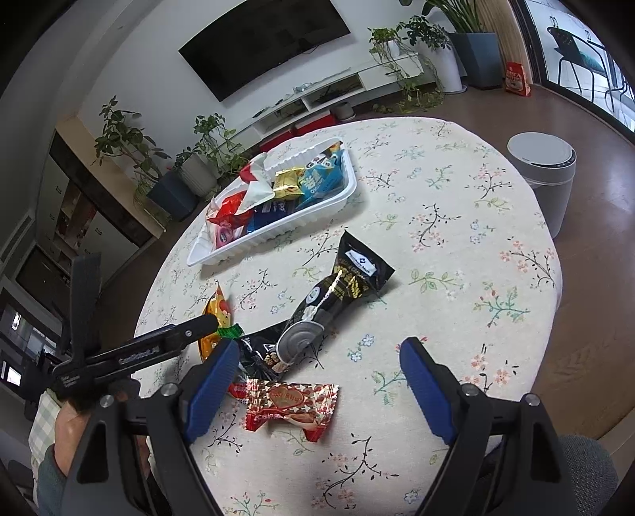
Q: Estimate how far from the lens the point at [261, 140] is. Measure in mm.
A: 1822 mm
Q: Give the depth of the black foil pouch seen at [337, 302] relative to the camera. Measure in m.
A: 0.173 m
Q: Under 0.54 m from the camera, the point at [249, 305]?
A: yes
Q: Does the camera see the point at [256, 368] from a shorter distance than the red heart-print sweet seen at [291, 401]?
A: no
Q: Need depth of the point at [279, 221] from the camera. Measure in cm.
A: 26.3 cm
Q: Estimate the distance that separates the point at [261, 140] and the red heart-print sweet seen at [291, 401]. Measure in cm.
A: 213.5 cm
